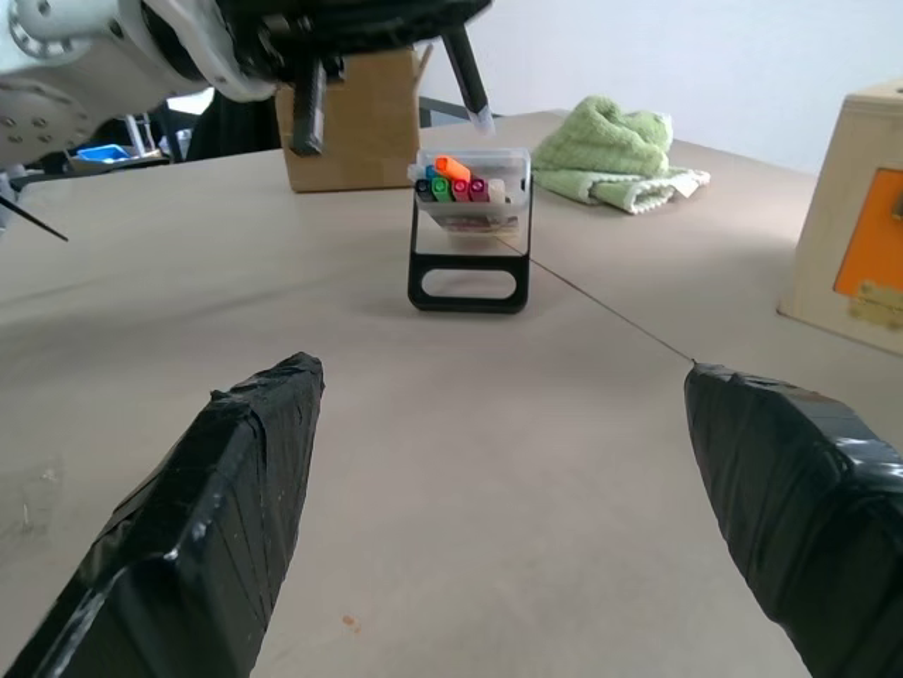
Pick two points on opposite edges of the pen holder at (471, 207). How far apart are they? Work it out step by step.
True size ~ 9.6 cm
Edge pixels: (468, 311), (473, 151)
Apparent size = sqrt((473 - 468)**2 + (311 - 151)**2) = 160 px
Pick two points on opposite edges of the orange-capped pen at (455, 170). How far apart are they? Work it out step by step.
True size ~ 2.3 cm
Edge pixels: (435, 161), (470, 178)
Apparent size = sqrt((470 - 435)**2 + (178 - 161)**2) = 39 px
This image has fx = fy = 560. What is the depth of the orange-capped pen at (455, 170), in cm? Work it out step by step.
Depth = focal length * true size / apparent size = 560 * 2.3 / 39 = 33.0 cm
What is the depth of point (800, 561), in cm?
6.7
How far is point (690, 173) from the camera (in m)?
0.501
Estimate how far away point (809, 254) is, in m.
0.301
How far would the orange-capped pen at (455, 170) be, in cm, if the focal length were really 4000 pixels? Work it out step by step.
Depth = focal length * true size / apparent size = 4000 * 2.3 / 39 = 235.9 cm
